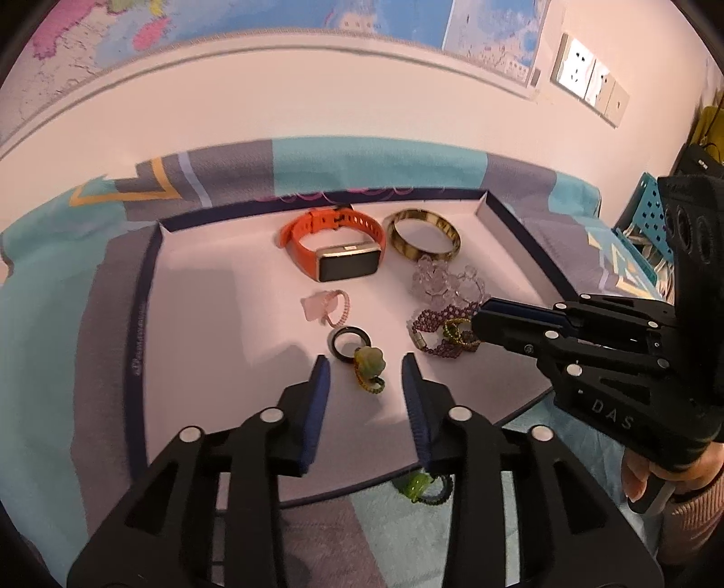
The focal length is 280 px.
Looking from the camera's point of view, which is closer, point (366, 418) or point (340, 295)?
point (366, 418)

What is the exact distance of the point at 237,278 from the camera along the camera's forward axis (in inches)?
6.76

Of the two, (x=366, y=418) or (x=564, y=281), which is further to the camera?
(x=564, y=281)

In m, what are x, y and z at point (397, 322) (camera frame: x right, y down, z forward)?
(0.020, 0.019, 0.171)

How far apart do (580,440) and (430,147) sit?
1.029 ft

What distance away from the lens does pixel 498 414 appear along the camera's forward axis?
0.461 feet

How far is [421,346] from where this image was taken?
16.0cm

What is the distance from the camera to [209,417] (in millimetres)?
116

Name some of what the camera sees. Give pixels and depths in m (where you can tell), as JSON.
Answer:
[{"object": "tortoiseshell bangle", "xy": [423, 234]}, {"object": "purple beaded bracelet", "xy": [434, 325]}, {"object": "clear crystal bracelet", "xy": [445, 283]}, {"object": "orange smartwatch", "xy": [337, 251], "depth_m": 0.167}, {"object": "shallow white tray", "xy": [199, 290], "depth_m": 0.161}, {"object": "black ring", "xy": [347, 339]}]

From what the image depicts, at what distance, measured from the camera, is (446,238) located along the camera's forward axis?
233 mm

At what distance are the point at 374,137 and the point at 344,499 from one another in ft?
0.988

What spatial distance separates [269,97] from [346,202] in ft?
0.427

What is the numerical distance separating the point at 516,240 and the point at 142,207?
1.216 feet

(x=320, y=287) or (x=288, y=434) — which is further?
(x=320, y=287)

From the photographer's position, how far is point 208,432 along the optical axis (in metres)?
0.111

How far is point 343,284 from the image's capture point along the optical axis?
18.3 cm

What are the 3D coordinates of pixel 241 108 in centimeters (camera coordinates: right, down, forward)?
(-11.3, -16.8, 19.6)

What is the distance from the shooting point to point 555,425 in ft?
0.451
